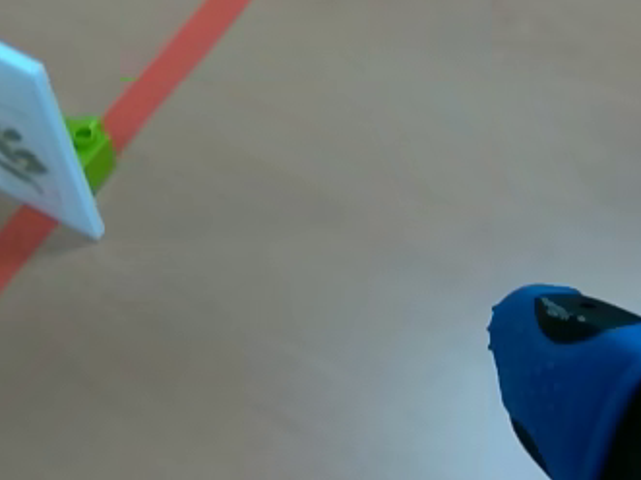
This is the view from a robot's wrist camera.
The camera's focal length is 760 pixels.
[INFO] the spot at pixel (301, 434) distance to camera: 0.28 m
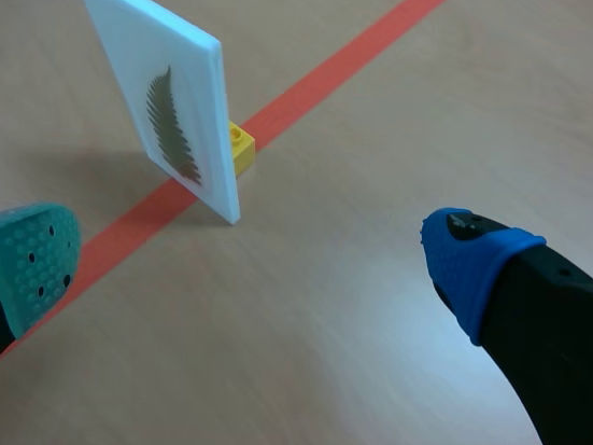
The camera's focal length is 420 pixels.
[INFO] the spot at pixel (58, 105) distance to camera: 0.25 m
